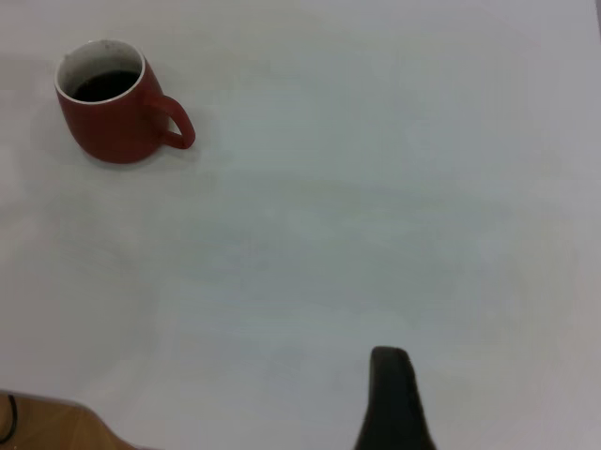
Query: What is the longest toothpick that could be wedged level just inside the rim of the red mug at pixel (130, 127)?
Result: Roughly 8.3 centimeters.
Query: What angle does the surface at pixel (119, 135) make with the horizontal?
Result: Roughly 89°.
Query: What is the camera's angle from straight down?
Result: Roughly 30°.
